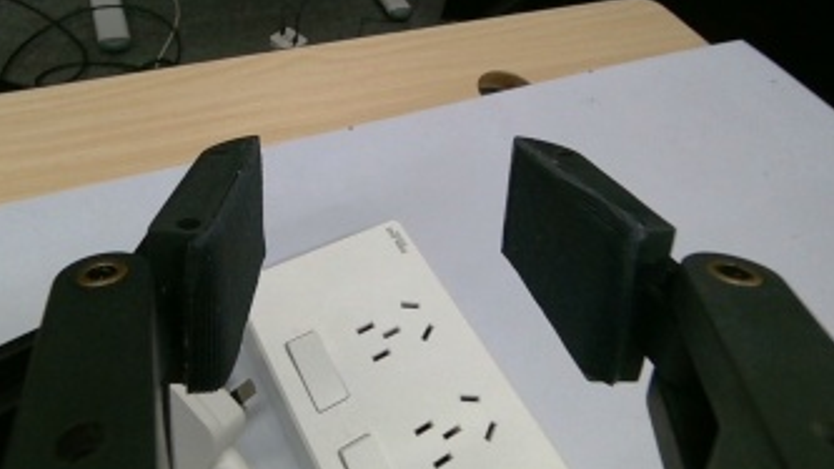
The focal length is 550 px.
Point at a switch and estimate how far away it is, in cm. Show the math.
Location: (311, 359)
Edges: (300, 336), (333, 404)
Size in pixels = sqrt((333 - 300)^2 + (404 - 336)^2) = 76 px
Real size: about 2.8 cm
Depth = focal length * real size / size in pixels = 550 * 2.8 / 76 = 20.3 cm
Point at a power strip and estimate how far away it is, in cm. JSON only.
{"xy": [404, 407], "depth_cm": 20.5}
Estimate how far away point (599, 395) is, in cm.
25.0
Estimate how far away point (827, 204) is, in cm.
36.8
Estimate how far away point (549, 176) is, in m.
0.096
